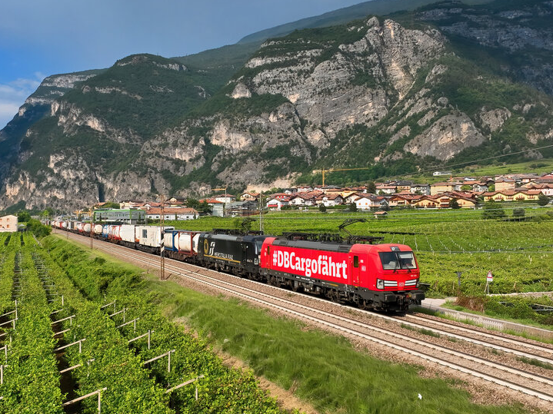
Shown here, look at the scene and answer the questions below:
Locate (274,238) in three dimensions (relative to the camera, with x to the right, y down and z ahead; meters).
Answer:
(-0.39, 2.78, 39.02)

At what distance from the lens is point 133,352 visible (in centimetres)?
2002

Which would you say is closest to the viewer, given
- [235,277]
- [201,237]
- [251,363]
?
[251,363]

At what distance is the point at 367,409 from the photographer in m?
14.9

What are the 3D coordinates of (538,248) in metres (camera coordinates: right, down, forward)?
(32.29, 5.28, 61.59)

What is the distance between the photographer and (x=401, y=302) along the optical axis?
27.4 meters

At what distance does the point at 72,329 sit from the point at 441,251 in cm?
4869

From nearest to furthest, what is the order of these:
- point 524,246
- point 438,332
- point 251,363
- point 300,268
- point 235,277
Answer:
point 251,363, point 438,332, point 300,268, point 235,277, point 524,246

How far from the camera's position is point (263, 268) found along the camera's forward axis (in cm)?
3959

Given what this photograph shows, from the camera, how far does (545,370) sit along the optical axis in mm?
18967

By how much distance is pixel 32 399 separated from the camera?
1414 cm

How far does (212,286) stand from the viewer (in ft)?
127

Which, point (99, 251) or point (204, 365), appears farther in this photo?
point (99, 251)

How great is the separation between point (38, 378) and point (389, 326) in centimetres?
1781

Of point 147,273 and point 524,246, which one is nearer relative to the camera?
point 147,273

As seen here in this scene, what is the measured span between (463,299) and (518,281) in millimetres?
9851

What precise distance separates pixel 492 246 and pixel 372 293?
43.5 m

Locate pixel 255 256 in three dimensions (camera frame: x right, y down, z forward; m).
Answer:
(-2.08, 4.61, 40.71)

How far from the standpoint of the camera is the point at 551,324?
28.3 metres

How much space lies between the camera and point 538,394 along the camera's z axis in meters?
16.5

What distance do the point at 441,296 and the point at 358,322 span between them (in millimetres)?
13564

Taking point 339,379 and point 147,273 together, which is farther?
point 147,273

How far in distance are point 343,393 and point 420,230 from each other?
67.1 m
